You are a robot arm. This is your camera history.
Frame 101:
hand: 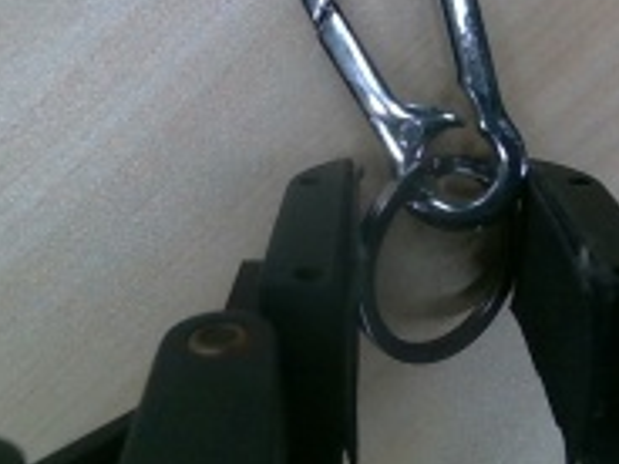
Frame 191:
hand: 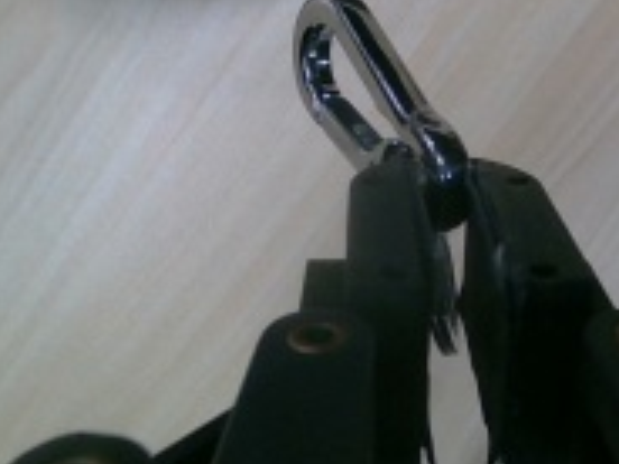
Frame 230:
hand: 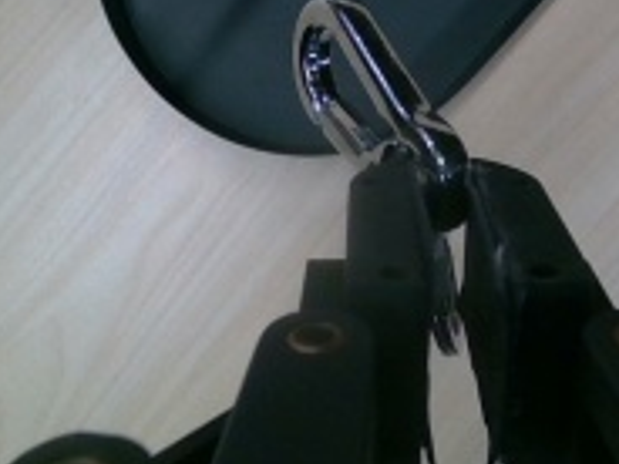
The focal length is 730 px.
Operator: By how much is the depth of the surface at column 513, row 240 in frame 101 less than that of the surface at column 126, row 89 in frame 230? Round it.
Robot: 8 inches.
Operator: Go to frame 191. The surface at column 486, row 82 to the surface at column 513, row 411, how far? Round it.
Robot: ~7 inches.
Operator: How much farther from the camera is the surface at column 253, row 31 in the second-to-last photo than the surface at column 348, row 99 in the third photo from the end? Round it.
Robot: 5 inches.
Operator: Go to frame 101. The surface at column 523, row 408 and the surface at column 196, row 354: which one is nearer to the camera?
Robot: The surface at column 196, row 354.
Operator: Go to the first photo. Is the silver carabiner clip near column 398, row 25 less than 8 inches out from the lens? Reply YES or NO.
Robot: YES.
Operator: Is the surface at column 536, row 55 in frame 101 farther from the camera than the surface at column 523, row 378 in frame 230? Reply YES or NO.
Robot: YES.
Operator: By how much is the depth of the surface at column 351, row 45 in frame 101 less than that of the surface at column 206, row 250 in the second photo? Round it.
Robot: 6 inches.
